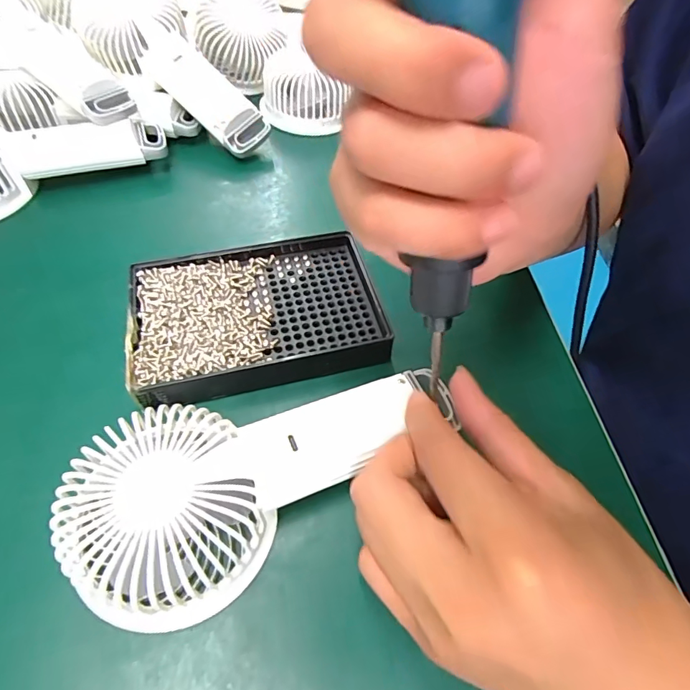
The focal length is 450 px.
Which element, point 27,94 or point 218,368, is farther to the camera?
point 27,94

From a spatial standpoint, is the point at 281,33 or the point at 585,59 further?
the point at 281,33

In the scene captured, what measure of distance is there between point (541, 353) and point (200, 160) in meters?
0.300

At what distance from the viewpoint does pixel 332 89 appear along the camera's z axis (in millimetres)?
371

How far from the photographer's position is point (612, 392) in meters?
0.326

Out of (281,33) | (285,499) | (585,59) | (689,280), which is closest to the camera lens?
(585,59)

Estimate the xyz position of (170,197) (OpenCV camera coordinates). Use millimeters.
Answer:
(-131, -111, 338)

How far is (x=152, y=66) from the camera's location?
0.349 m

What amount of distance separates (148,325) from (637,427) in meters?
0.319

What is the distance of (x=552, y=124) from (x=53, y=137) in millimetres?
343

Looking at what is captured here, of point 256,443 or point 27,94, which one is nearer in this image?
point 256,443

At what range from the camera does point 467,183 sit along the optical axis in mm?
118

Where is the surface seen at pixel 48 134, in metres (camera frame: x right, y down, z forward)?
(-0.213, -0.151, 0.323)

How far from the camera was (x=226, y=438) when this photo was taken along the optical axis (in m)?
0.194

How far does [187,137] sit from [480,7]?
31.2 cm

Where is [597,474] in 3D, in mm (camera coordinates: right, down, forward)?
(128, 66, 228)

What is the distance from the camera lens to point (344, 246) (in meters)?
0.294

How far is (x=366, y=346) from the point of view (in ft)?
0.795

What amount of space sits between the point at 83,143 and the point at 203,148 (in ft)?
0.290

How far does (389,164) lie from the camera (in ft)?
0.394

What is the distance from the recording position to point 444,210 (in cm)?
12.3

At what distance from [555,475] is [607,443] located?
9.1 cm

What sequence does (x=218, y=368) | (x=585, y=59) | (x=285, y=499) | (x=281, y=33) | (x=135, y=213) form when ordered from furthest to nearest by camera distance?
(x=281, y=33) > (x=135, y=213) > (x=218, y=368) > (x=285, y=499) > (x=585, y=59)
